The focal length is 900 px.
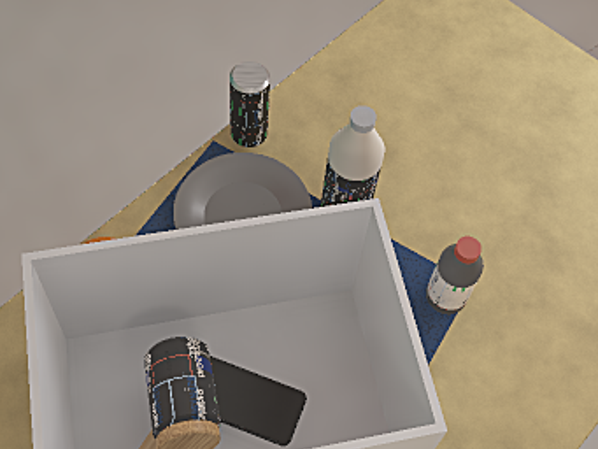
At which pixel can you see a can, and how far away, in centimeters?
(249, 104), 117.1 centimeters

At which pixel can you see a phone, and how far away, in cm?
(256,402), 107.7 cm

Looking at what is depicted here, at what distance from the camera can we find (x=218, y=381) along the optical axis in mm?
1087

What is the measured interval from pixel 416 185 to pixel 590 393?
35.5cm

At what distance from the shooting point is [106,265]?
965mm

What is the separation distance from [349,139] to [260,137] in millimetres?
225

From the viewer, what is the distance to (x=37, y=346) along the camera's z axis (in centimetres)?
88.4

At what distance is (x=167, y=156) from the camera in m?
2.343

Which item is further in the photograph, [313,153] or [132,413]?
[313,153]

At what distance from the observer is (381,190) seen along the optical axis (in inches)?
48.95

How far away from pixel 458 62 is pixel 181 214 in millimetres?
495

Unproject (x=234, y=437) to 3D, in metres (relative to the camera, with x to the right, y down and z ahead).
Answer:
(-0.076, 0.249, 1.064)

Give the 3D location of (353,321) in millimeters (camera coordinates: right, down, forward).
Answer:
(69, 123, 1142)

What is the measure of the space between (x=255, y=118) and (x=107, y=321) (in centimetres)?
33.0

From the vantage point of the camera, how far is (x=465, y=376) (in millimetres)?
1120

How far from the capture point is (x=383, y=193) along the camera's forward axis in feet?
4.071

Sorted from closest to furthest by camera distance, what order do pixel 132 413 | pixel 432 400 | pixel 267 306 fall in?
pixel 432 400 → pixel 132 413 → pixel 267 306

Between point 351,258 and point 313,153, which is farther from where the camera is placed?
point 313,153

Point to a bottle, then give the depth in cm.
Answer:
(353, 160), 106.8 cm

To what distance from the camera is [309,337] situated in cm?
112.9
